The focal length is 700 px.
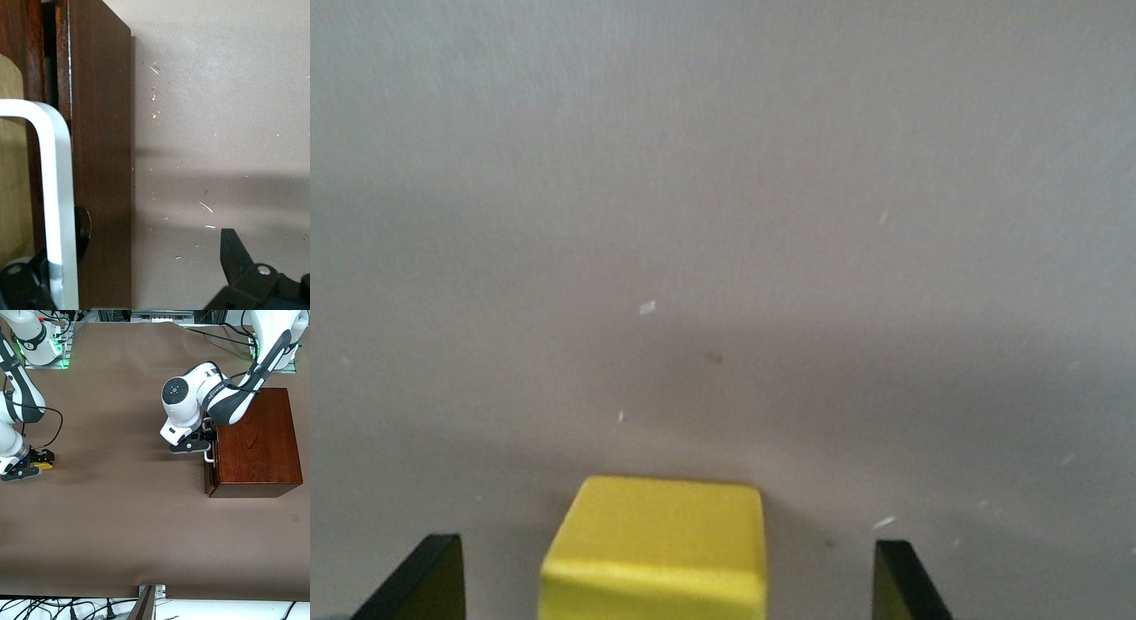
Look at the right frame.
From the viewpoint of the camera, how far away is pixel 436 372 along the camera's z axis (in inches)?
7.46

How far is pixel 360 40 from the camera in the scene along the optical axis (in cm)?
17.5

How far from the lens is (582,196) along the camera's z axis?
181 mm

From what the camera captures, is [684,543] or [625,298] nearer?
[684,543]

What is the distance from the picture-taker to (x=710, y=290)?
0.185 m

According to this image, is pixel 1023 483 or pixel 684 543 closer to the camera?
pixel 684 543

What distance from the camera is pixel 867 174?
17.9 cm

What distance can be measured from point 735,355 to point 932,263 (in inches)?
2.25

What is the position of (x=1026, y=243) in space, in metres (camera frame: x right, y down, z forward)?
(0.079, -0.017, 0.182)

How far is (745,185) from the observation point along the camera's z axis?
0.591 ft

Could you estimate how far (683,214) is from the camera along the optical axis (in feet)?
0.596

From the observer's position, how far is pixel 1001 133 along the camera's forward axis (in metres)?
0.177

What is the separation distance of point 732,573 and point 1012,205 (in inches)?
4.52

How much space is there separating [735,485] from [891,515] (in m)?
0.044

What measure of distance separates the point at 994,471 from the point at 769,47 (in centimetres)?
12.8

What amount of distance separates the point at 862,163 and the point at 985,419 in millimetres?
76

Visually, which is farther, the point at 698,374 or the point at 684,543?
the point at 698,374

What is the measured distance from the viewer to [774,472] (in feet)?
0.634

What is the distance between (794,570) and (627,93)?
0.138 m

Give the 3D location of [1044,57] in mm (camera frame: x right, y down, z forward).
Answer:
(81, -64, 174)

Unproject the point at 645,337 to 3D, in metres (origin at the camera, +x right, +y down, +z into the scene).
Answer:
(-0.021, 0.007, 0.187)
